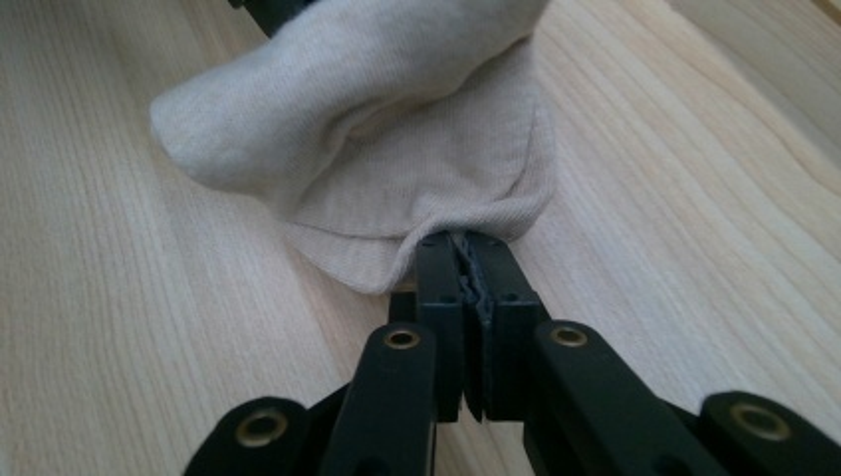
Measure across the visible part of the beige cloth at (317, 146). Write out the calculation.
True size ≈ 7.6 cm
Endpoints: (165, 146), (552, 146)
Apparent size = 552 - 165 = 387 px
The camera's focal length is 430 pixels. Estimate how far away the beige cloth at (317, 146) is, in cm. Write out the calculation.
Depth = focal length · true size / apparent size = 430 · 7.6 / 387 = 8.4 cm
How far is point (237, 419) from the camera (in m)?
0.055
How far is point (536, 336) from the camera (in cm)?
6.5
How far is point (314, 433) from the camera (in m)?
0.056
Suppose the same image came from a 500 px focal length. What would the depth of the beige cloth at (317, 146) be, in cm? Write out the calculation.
Depth = focal length · true size / apparent size = 500 · 7.6 / 387 = 9.8 cm
